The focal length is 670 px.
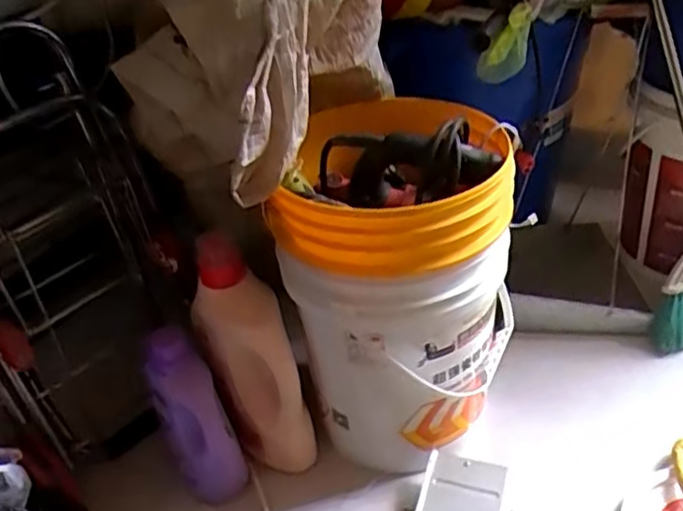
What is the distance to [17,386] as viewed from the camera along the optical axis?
2.955 feet

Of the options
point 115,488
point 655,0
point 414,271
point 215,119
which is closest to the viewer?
point 414,271

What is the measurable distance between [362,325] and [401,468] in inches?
11.31

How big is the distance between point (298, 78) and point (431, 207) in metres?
0.19

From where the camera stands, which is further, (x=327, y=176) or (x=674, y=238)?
(x=674, y=238)

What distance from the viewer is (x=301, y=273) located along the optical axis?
2.643 feet

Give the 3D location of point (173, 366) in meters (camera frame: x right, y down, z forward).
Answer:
(-0.219, 0.144, 0.872)

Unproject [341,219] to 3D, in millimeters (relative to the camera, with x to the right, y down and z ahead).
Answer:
(0, -38, 709)

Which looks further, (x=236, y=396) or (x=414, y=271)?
(x=236, y=396)

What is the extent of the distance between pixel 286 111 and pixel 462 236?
0.24m

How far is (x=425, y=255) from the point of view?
732 mm

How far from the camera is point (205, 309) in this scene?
0.92m

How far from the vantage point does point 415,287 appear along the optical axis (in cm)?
76.3

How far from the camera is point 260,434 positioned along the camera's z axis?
3.264ft

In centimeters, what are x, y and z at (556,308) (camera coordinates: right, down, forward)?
(37.7, 9.4, 117.7)

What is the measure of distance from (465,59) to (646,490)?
0.65 metres

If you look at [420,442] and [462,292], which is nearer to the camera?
[462,292]

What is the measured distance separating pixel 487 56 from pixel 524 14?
0.07 metres

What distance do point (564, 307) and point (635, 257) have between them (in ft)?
0.64

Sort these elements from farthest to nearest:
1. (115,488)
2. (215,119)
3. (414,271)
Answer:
(115,488), (215,119), (414,271)

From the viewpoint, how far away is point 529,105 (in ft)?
3.36

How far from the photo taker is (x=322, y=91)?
0.85 meters

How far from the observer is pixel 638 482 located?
918 millimetres
